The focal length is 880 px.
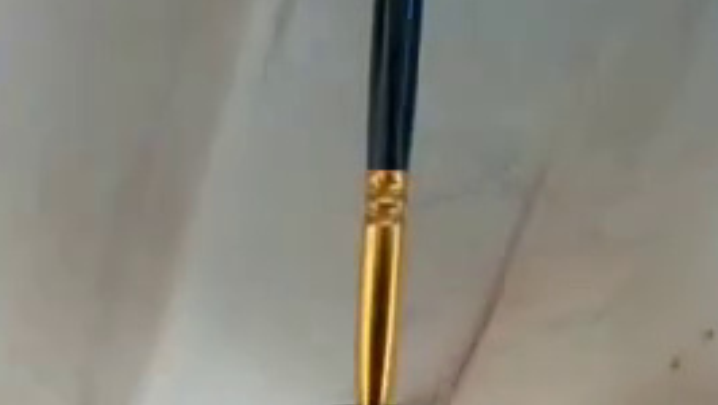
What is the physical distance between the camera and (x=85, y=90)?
0.122m

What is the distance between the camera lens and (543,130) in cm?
12.5

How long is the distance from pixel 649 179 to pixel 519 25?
28 millimetres

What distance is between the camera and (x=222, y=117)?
4.84 inches

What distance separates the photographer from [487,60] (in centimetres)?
12.3

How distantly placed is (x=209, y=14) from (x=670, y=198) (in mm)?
69

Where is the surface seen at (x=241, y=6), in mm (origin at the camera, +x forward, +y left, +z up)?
(121, 16, 26)

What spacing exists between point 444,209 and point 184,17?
4.4 centimetres

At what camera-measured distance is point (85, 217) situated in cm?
12.5

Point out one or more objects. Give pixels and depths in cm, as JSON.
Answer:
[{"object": "brush", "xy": [384, 255], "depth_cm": 12.6}]

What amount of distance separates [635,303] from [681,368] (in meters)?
0.012

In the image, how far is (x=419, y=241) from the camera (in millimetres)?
126

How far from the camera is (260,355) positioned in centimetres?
12.9

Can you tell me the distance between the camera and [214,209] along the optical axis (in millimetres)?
125

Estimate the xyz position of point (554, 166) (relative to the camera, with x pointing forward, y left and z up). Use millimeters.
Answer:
(126, -27, 5)
